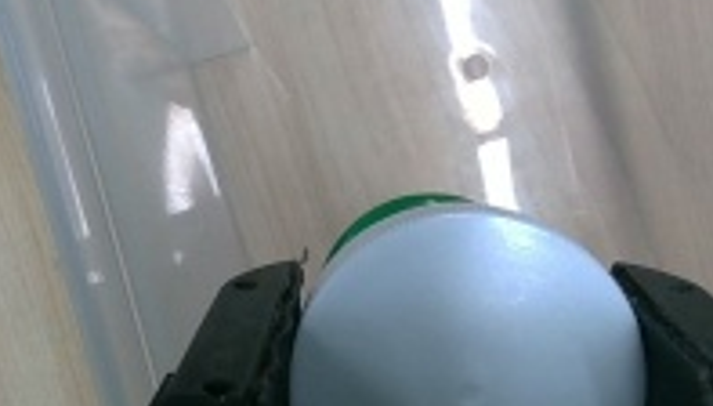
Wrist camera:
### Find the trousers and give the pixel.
I can't spot any trousers.

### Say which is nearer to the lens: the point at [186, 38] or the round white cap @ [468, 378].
the round white cap @ [468, 378]

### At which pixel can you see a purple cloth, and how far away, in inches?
There isn't a purple cloth in this view.

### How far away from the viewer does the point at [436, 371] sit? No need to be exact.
3 inches

